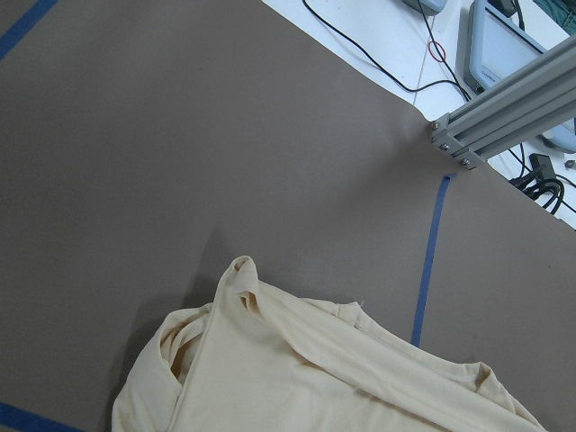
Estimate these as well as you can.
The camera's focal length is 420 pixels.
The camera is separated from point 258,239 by 13.3 in.
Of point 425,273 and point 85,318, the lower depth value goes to point 85,318.
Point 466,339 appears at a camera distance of 16.2 in.
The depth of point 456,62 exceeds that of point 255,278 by 17.3 in.
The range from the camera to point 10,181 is 10.5 in.
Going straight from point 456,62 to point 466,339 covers 21.2 in.
